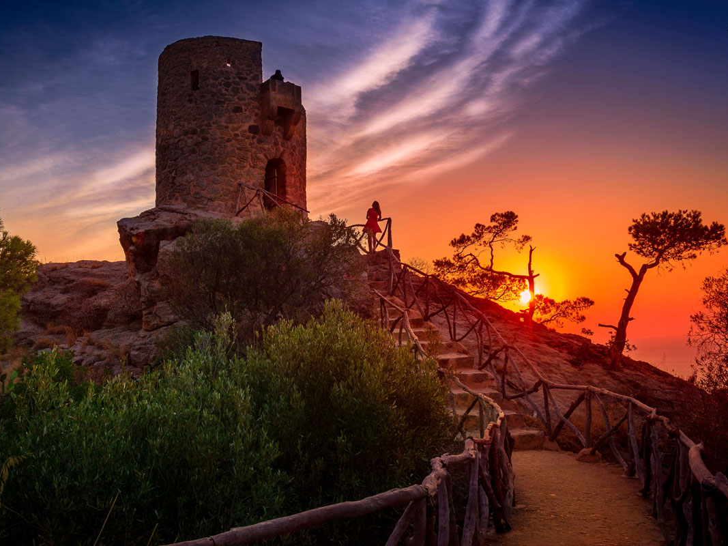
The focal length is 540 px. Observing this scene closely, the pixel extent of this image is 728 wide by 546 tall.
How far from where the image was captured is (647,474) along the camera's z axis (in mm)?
6344

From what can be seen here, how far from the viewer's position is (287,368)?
6169 mm

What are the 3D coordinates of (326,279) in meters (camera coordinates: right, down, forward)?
(-0.85, 0.15, 12.12)

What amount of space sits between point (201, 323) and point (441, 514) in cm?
793

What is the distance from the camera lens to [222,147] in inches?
675

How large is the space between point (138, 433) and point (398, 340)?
21.4 ft

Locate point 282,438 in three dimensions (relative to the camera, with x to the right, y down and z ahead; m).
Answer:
(-0.81, 1.65, 5.34)

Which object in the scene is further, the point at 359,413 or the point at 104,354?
the point at 104,354

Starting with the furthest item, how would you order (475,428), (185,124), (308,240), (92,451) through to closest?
(185,124) > (308,240) > (475,428) > (92,451)

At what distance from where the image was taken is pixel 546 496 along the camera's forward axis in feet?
20.7

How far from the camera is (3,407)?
9.29 metres

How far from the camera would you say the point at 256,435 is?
491 centimetres

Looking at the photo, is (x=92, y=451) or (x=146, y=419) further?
(x=146, y=419)

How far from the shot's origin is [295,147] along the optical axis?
743 inches

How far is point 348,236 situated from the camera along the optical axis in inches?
495

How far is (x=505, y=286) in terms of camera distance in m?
20.1

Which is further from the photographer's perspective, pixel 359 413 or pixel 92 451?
pixel 359 413

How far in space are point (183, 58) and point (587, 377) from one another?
15.8m

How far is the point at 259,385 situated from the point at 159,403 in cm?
122

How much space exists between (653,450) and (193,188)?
14.7m

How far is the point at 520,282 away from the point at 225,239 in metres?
12.1

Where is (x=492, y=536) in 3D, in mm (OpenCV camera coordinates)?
(1293, 2648, 5421)

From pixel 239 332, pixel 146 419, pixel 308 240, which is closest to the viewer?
pixel 146 419
